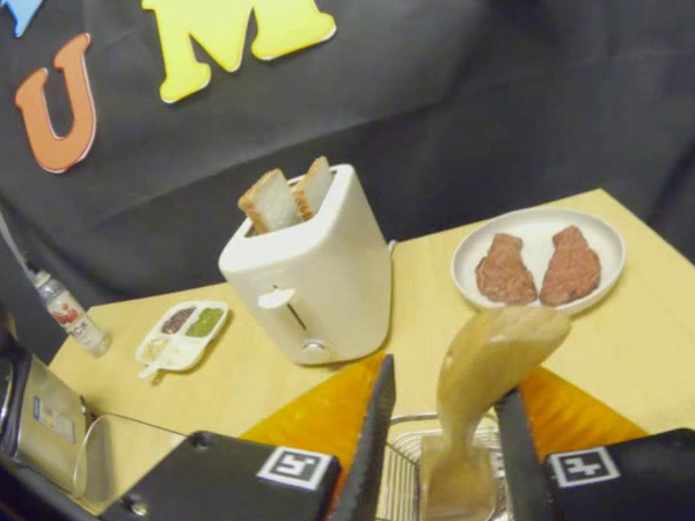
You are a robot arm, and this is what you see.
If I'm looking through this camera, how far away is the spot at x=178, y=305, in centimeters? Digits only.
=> 61.0
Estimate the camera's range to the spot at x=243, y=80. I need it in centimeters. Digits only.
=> 55.6
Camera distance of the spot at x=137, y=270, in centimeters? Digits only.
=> 76.8
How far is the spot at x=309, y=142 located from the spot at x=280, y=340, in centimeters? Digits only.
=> 37.8
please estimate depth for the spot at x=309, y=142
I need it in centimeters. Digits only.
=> 59.1
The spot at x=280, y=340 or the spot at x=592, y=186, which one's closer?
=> spot at x=280, y=340
